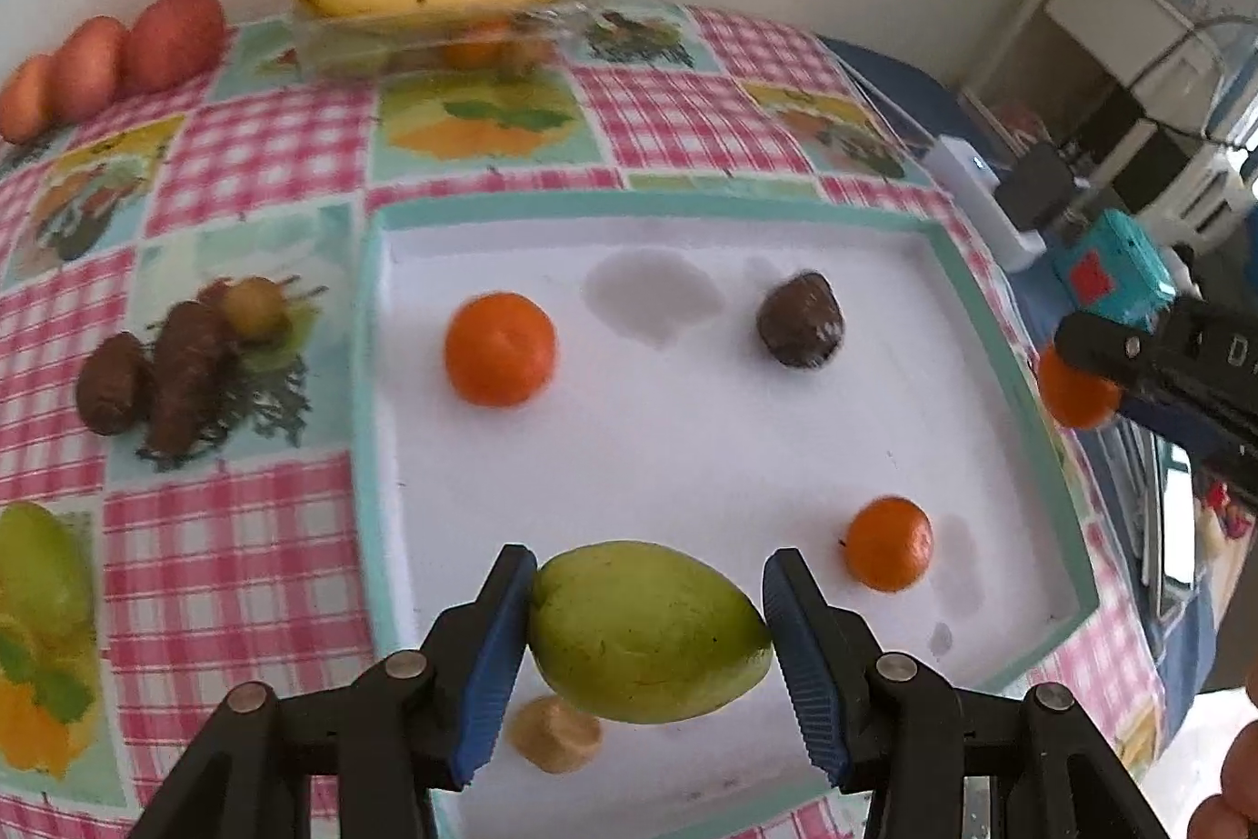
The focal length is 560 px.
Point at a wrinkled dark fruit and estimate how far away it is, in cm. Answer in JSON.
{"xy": [798, 323], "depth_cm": 21.1}
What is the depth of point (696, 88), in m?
0.336
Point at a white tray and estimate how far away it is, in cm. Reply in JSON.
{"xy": [667, 429], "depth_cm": 20.9}
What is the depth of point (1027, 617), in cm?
21.5
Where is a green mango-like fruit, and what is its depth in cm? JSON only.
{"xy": [636, 630], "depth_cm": 9.4}
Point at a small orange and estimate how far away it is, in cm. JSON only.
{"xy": [500, 347], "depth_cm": 17.2}
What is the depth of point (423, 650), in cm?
7.8
